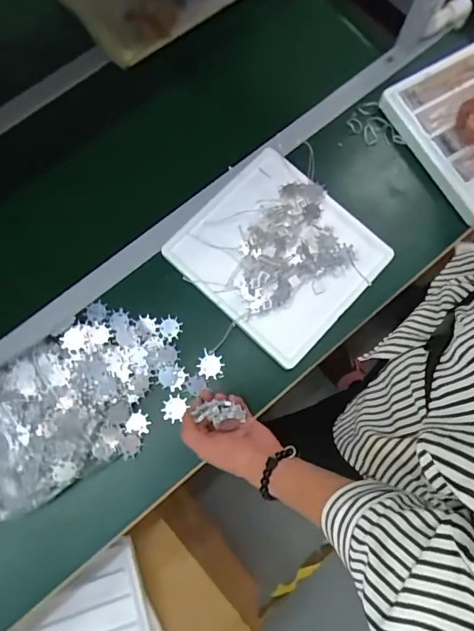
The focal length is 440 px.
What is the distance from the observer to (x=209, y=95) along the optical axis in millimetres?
919

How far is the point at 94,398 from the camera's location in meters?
0.601

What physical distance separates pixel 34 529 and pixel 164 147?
717mm

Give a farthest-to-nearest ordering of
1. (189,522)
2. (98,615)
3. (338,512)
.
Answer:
(189,522) > (98,615) > (338,512)

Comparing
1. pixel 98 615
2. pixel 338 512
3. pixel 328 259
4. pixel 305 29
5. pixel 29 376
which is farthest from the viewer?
pixel 305 29

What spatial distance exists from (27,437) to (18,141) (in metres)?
0.502

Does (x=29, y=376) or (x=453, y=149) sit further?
(x=453, y=149)

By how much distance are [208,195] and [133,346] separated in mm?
270

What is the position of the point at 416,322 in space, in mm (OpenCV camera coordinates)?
(215, 8, 527)

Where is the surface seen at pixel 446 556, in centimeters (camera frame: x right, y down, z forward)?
(14.5, 16.6, 30.4)

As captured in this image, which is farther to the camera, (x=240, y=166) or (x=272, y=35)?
(x=272, y=35)

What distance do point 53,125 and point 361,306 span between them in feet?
2.004

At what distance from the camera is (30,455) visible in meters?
0.547

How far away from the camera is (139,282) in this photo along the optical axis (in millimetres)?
685

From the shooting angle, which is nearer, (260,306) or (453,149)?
(260,306)

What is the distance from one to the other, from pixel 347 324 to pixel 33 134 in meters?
0.619

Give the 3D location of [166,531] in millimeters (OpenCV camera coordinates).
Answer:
(-156, 479, 973)

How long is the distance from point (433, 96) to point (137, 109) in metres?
0.526

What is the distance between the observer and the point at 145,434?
2.092 ft

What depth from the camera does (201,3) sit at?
2.508ft

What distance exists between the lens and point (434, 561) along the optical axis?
0.309 m

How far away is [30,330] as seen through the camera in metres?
0.661

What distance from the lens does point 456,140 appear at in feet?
2.391
